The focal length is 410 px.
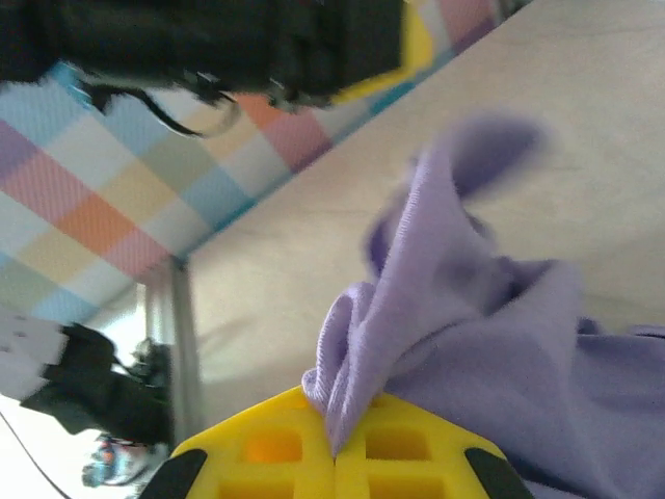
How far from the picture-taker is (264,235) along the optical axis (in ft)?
1.98

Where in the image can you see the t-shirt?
[416,313]

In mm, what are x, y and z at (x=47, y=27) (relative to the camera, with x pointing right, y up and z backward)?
(-137, 110, -198)

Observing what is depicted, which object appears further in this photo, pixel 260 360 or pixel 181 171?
pixel 181 171

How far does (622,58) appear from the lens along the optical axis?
44.8 centimetres

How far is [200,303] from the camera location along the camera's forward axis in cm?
58.6

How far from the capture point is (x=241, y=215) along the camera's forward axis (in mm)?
682

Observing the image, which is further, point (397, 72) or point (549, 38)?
point (549, 38)

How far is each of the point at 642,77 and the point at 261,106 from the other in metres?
0.48

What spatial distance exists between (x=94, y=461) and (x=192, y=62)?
1.596ft

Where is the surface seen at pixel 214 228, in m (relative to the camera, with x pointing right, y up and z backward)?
(-0.202, 0.041, -0.730)

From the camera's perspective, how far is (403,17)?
0.22m

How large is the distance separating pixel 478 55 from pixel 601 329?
465 millimetres

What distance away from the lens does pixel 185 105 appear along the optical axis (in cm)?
60.0

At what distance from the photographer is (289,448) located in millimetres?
72

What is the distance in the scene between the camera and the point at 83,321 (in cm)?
73.9

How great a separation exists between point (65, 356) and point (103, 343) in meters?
0.04

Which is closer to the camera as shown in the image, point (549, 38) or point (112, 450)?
point (112, 450)
